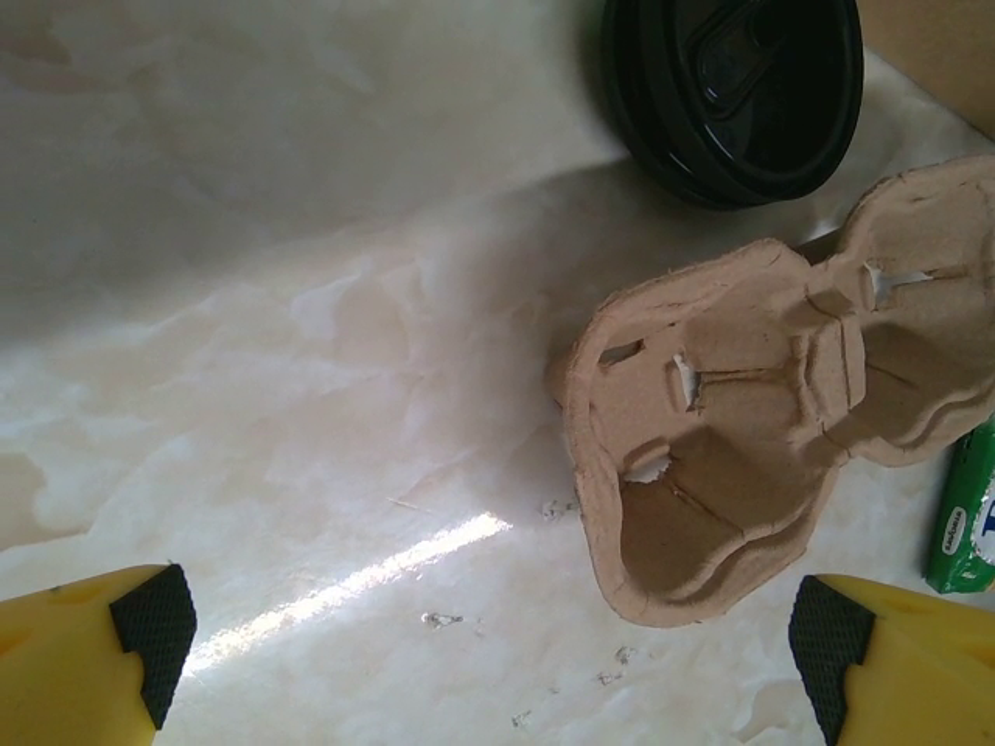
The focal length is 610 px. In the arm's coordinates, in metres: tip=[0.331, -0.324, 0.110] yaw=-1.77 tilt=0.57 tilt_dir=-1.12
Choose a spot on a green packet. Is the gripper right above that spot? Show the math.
Green packet: at (961, 550)
Going straight down, the gripper lands at: (343, 461)
Gap right in the image ≈ 0.291 m
Gap up in the image ≈ -0.072 m
Image right, in the arm's axes = (cos(yaw), sin(yaw)) = (cos(-1.77), sin(-1.77)) = (-0.198, -0.980)
Image up, in the arm's axes = (-sin(yaw), cos(yaw)) = (0.980, -0.198)
Move = gap right × image right + gap up × image up = 0.291 × (-0.198, -0.980) + (-0.072) × (0.980, -0.198) = (-0.128, -0.271) m
New position = tip + move = (0.331, -0.324) + (-0.128, -0.271) = (0.203, -0.595) m
Length of the move = √((-0.128)² + (-0.271)²) = 0.300 m
Lined up (within 0.02 m)? 0.300 ≥ 0.02, so no
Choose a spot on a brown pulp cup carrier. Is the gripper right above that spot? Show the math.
Brown pulp cup carrier: at (720, 389)
Going straight down, the gripper lands at: (343, 461)
Gap right in the image ≈ 0.134 m
Gap up in the image ≈ 0.016 m
Image right, in the arm's axes = (cos(yaw), sin(yaw)) = (cos(-1.77), sin(-1.77)) = (-0.198, -0.980)
Image up, in the arm's axes = (-sin(yaw), cos(yaw)) = (0.980, -0.198)
Move = gap right × image right + gap up × image up = 0.134 × (-0.198, -0.980) + 0.016 × (0.980, -0.198) = (-0.011, -0.134) m
New position = tip + move = (0.331, -0.324) + (-0.011, -0.134) = (0.320, -0.458) m
Length of the move = √((-0.011)² + (-0.134)²) = 0.134 m
Lined up (within 0.02 m)? 0.134 ≥ 0.02, so no
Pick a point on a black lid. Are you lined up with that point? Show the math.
Black lid: at (734, 94)
Going straight down, the gripper lands at: (343, 461)
Gap right in the image ≈ 0.121 m
Gap up in the image ≈ 0.112 m
Image right, in the arm's axes = (cos(yaw), sin(yaw)) = (cos(-1.77), sin(-1.77)) = (-0.198, -0.980)
Image up, in the arm's axes = (-sin(yaw), cos(yaw)) = (0.980, -0.198)
Move = gap right × image right + gap up × image up = 0.121 × (-0.198, -0.980) + 0.112 × (0.980, -0.198) = (0.086, -0.141) m
New position = tip + move = (0.331, -0.324) + (0.086, -0.141) = (0.417, -0.465) m
Length of the move = √(0.086² + (-0.141)²) = 0.165 m
Lined up (within 0.02 m)? 0.165 ≥ 0.02, so no
